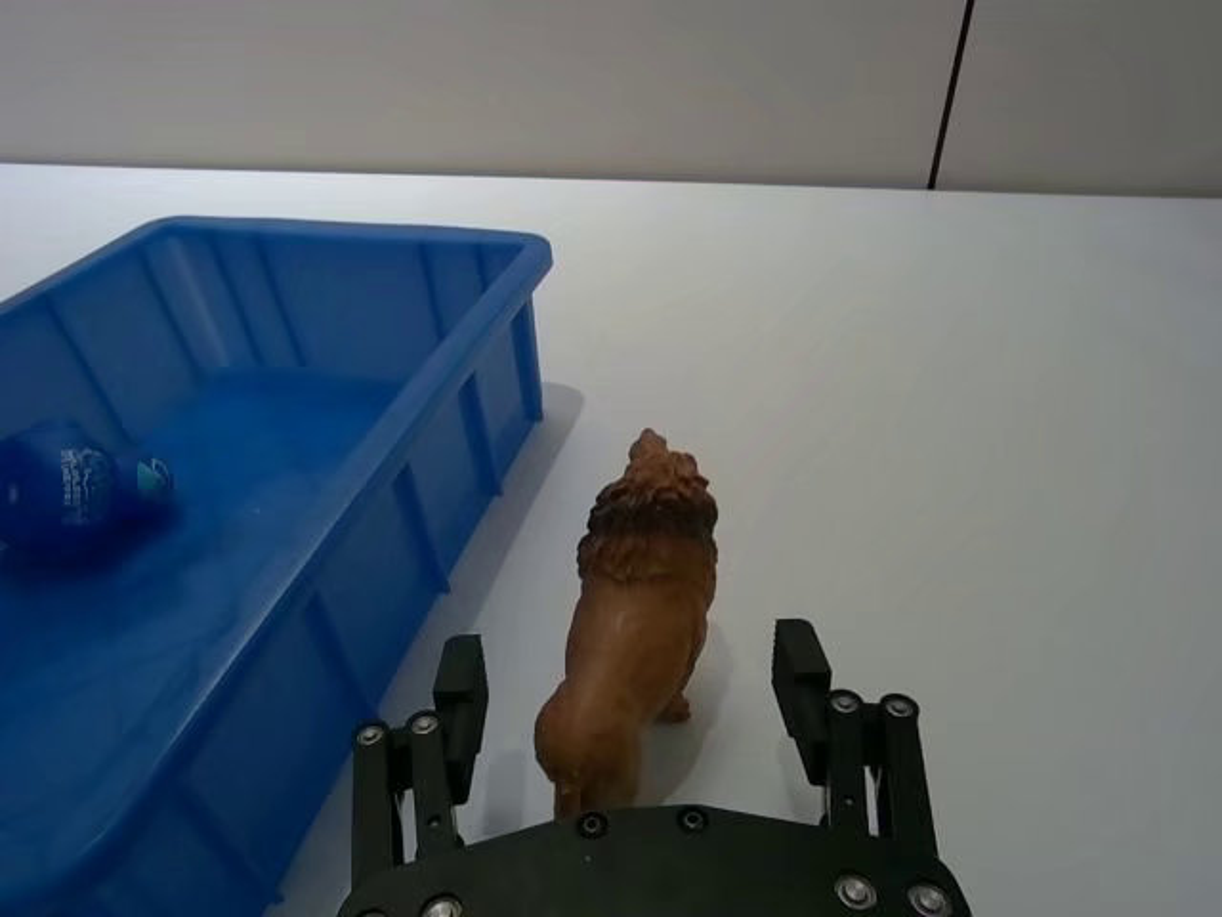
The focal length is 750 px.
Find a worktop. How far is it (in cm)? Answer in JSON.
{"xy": [917, 344], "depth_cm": 34.3}
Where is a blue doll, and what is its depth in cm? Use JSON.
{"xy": [67, 493], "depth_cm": 23.3}
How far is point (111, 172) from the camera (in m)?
0.587
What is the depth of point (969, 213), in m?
0.446
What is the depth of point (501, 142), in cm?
53.6
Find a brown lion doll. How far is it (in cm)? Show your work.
Location: (640, 612)
Endpoints: (573, 615), (703, 647)
Size in the image = sqrt((703 - 573)**2 + (647 - 615)**2) = 134 px
Physical size ~ 3.2 cm
Distance from the camera = focal length * physical size / size in the image = 750 * 3.2 / 134 = 17.9 cm
